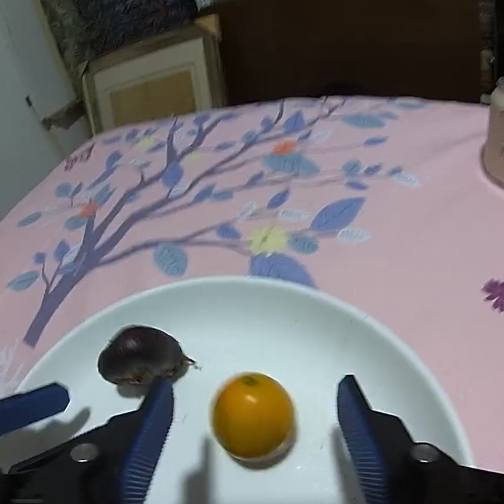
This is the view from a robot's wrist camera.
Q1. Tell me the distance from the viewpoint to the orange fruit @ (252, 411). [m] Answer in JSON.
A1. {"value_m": 0.142}

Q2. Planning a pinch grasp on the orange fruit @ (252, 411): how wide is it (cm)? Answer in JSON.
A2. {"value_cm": 3.6}

